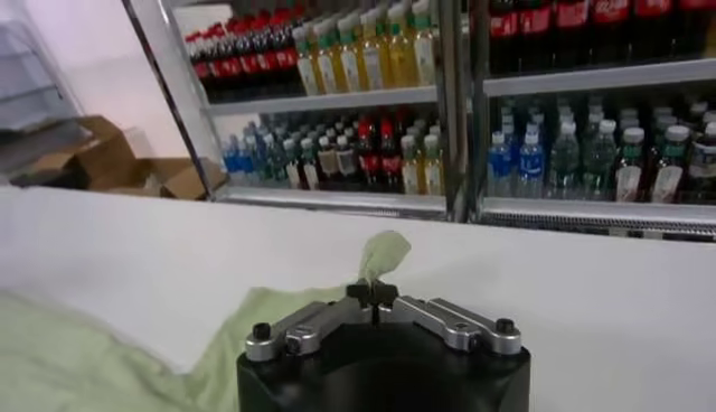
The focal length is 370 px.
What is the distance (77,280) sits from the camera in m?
0.379

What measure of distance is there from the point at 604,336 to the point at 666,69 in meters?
0.820

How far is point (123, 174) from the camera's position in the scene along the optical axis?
2625 mm

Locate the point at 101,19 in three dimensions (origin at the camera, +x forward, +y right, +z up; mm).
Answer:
(2122, -1507, 1099)

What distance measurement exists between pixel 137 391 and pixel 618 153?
1.042 meters

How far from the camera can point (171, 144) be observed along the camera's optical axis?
8.103ft

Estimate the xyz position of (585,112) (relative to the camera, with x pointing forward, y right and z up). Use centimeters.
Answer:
(99.4, 60.4, 26.4)

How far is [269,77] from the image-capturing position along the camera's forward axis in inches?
46.66

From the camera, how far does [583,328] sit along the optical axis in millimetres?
223

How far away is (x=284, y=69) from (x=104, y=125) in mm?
2116

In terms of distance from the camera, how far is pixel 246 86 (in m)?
1.243

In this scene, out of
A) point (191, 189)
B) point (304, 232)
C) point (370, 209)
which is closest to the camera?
point (304, 232)

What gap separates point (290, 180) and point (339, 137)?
25.5 cm

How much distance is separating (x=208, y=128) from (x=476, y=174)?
70.00 inches

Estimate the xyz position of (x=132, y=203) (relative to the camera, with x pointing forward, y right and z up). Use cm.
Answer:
(52.0, -32.4, 1.0)

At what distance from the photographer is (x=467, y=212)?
1.060m

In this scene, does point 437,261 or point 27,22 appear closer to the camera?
point 437,261

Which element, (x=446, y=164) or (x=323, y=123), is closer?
(x=446, y=164)

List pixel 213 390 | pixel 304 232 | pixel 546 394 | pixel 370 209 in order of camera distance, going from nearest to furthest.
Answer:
1. pixel 546 394
2. pixel 213 390
3. pixel 304 232
4. pixel 370 209

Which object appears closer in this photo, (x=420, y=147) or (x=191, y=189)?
(x=420, y=147)

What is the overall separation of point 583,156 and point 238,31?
1069 mm

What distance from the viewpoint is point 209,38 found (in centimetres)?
120.4

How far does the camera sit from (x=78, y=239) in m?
0.458
